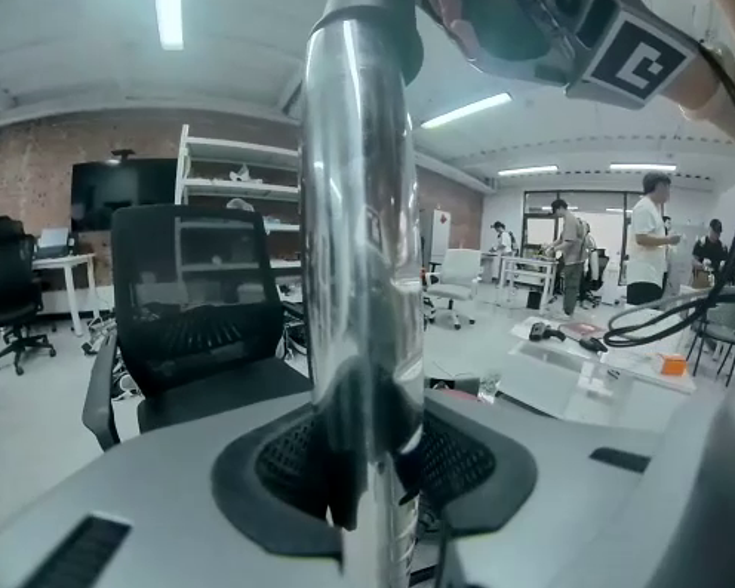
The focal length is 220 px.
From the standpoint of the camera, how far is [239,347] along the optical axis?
0.693 meters

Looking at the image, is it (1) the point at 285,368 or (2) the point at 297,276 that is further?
(2) the point at 297,276

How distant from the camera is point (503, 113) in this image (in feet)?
8.218

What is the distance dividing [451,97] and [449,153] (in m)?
2.143

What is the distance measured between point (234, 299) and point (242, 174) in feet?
7.763

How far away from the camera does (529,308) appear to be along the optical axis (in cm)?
342.3

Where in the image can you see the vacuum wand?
[360,274]

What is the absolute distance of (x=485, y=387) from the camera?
4.626 feet

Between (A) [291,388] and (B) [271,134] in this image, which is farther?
(B) [271,134]

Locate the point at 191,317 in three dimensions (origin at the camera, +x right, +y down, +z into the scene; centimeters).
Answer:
(-51.8, 7.6, 57.1)

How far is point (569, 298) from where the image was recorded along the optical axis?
2.798 m

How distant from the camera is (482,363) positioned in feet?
5.673

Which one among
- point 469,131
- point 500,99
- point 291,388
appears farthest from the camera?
point 469,131

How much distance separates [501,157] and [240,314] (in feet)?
17.609

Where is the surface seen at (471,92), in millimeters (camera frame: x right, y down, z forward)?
(1394, -2675, 2184)

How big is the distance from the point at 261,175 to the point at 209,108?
1.197m

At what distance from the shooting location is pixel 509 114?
8.195ft

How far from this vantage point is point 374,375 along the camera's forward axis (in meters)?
0.069
